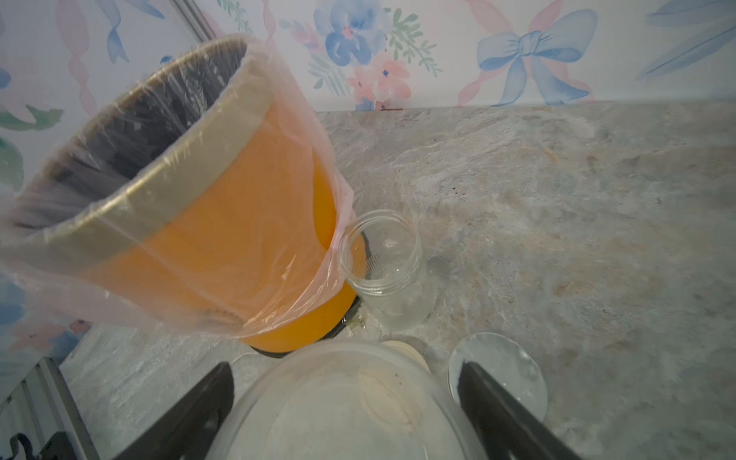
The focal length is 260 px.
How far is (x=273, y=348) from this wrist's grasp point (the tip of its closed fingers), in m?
0.25

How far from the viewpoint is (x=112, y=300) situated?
182 millimetres

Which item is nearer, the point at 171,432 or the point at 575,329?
the point at 171,432

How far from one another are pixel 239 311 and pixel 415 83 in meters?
0.50

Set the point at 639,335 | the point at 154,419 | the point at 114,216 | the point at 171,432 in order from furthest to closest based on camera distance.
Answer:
the point at 154,419 > the point at 639,335 > the point at 114,216 > the point at 171,432

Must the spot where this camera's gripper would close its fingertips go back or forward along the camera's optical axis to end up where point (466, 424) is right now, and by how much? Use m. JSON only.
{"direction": "back", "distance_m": 0.021}

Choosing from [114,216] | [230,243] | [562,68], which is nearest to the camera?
[114,216]

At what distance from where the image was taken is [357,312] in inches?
13.40

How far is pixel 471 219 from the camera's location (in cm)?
35.3

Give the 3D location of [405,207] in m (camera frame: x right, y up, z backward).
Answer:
(0.083, 0.034, -0.404)

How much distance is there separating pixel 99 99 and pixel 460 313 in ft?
2.48

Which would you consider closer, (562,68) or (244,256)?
(244,256)

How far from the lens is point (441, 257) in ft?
1.11

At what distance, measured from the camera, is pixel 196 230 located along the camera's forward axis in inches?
6.51

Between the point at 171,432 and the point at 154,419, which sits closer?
the point at 171,432

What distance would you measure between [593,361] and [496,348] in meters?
0.08

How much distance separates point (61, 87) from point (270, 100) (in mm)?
583

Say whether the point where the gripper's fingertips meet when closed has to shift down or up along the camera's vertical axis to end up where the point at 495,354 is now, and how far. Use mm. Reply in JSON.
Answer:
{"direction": "down", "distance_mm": 67}

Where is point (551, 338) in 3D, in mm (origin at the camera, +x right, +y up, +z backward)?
(198, -100, -254)

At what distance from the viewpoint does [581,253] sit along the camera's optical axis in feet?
0.93

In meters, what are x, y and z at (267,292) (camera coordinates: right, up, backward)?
(-0.074, -0.051, -0.227)

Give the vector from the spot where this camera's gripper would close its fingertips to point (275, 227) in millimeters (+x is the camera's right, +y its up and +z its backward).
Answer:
(-61, 52, -106)

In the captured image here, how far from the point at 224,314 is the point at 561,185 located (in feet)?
1.37

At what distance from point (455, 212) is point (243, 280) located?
292 mm

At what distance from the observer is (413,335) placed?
30.2cm

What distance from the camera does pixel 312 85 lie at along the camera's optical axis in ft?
2.07

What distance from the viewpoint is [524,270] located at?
0.29m
